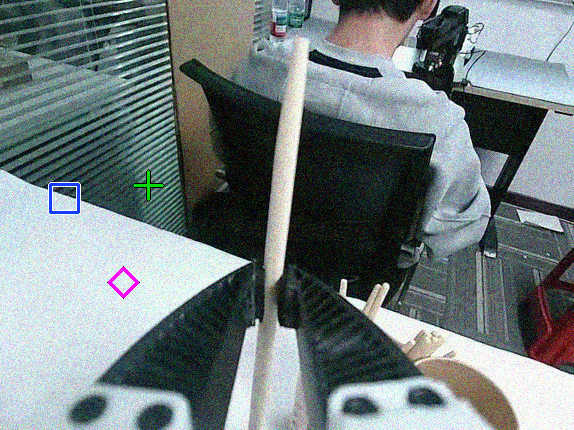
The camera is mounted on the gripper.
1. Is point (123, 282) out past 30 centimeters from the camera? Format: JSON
{"value": true}
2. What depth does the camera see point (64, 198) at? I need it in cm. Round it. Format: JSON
{"value_cm": 65}
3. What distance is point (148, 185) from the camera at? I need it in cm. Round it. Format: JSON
{"value_cm": 120}
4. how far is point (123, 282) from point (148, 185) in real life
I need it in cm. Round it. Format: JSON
{"value_cm": 73}
